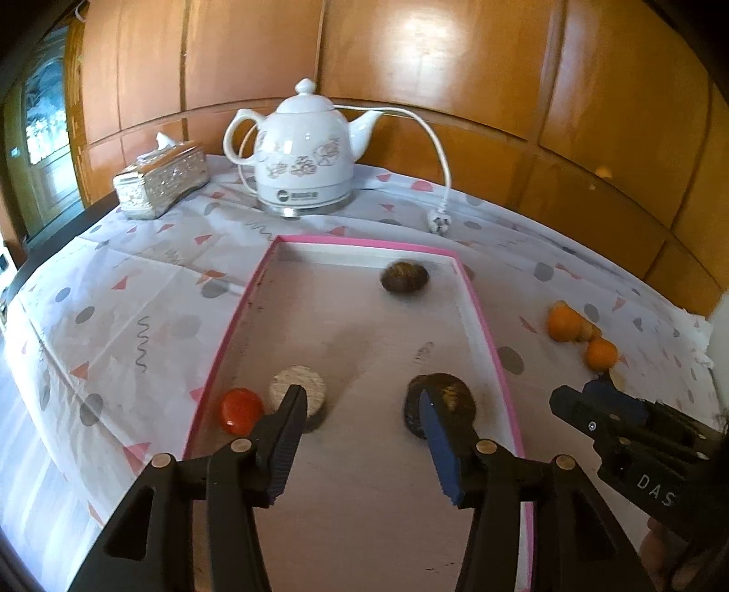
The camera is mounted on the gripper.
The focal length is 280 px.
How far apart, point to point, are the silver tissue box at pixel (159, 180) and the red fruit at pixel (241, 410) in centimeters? ~43.9 centimeters
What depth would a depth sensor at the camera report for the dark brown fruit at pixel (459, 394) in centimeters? ~16.1 centimeters
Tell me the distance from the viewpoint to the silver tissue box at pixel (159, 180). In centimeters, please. ~33.9 centimeters
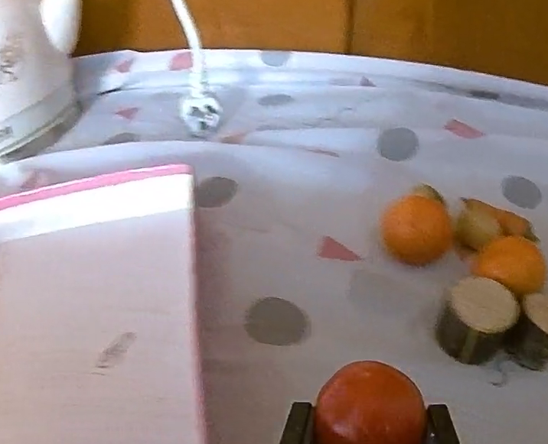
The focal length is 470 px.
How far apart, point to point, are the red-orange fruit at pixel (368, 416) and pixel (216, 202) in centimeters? ~21.1 centimeters
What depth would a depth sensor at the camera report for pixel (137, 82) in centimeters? ~46.0 centimeters
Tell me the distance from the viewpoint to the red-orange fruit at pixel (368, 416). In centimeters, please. ~10.3 centimeters
